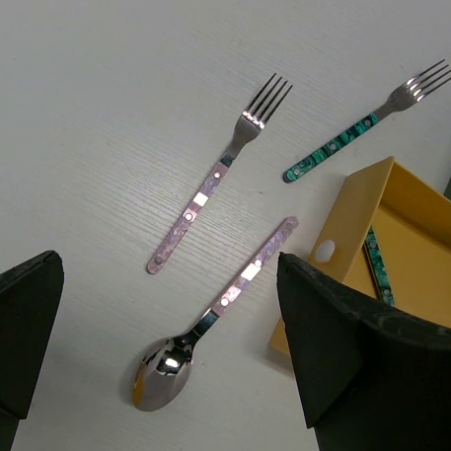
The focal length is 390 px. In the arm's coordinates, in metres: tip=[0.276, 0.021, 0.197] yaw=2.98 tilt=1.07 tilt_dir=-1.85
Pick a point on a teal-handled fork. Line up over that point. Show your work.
Teal-handled fork: at (412, 91)
Where the gripper would land: (130, 275)
Gap right in the image ≈ 0.289 m
Gap up in the image ≈ 0.195 m
Image right, in the arm's axes = (cos(yaw), sin(yaw)) = (cos(2.98), sin(2.98)) = (-0.987, 0.161)
Image up, in the arm's axes = (-sin(yaw), cos(yaw)) = (-0.161, -0.987)
Move = gap right × image right + gap up × image up = 0.289 × (-0.987, 0.161) + 0.195 × (-0.161, -0.987) = (-0.317, -0.146) m
Target = tip + move = (0.276, 0.021) + (-0.317, -0.146) = (-0.041, -0.125) m
Length of the move = √((-0.317)² + (-0.146)²) = 0.349 m
Lined up before the move (within 0.02 m)? 0.349 ≥ 0.02, so no
